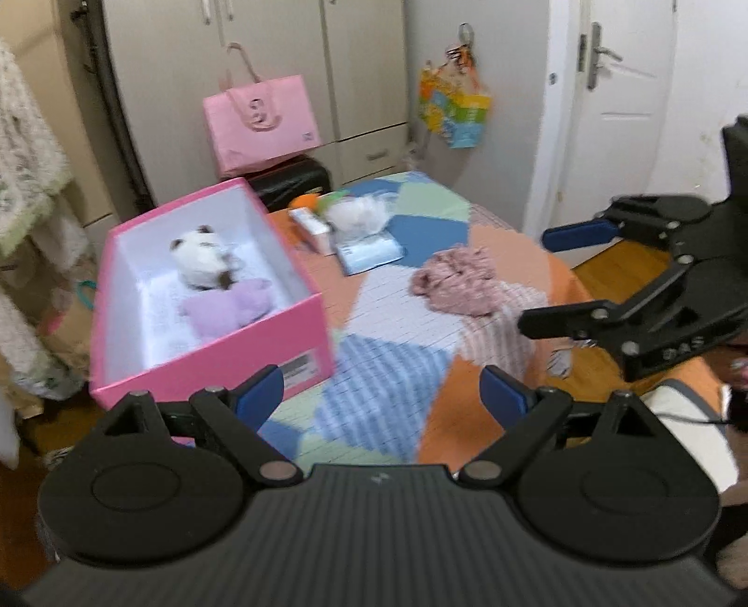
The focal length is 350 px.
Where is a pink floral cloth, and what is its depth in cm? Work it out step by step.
Position in the image: (458, 281)
Edges: (412, 276), (499, 283)
Apparent size = √((499 - 412)² + (283 - 276)²) = 87 px
Physical size ≈ 10.4 cm
Distance from the camera = focal length · physical size / apparent size = 350 · 10.4 / 87 = 41.8 cm
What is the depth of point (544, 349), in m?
0.371
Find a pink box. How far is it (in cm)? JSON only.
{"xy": [144, 344], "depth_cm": 35.9}
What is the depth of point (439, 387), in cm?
34.0
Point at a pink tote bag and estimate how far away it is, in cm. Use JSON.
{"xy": [263, 123], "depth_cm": 92.6}
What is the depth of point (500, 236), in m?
0.496
